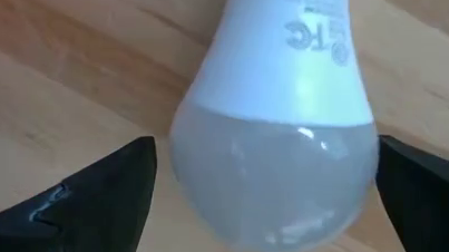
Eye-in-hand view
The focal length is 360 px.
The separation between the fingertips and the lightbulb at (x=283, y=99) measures 2.8 cm.
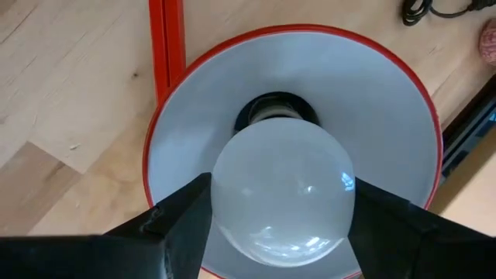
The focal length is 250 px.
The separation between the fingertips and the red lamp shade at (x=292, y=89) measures 4.0 cm.
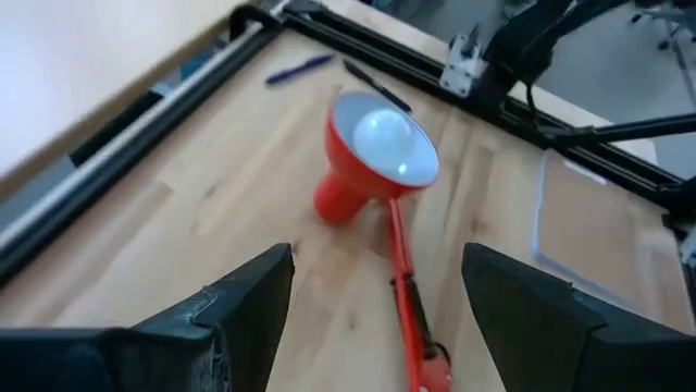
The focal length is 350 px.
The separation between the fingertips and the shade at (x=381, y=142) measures 22.3 cm.
